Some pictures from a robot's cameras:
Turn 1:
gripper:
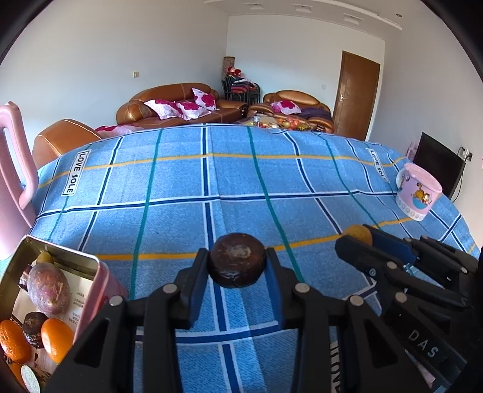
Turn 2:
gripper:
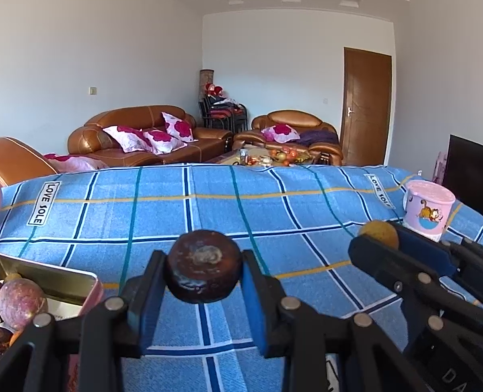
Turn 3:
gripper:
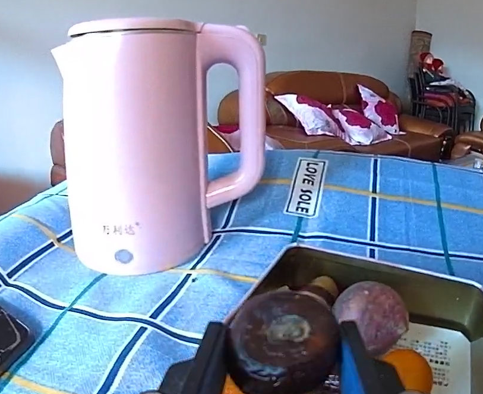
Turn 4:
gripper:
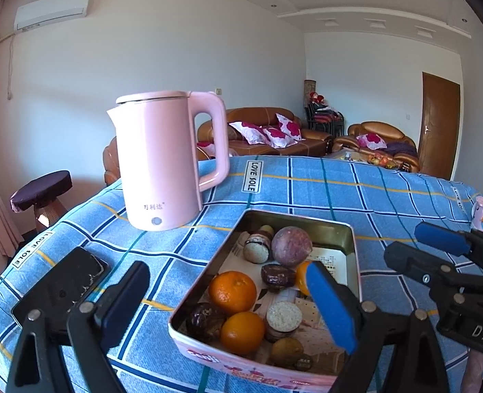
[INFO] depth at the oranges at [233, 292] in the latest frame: 0.17 metres
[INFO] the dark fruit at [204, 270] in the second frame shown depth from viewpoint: 0.10 metres
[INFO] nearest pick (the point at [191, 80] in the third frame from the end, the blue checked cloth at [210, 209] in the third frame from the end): The blue checked cloth at [210, 209] in the third frame from the end
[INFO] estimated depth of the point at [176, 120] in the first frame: 1.78 metres
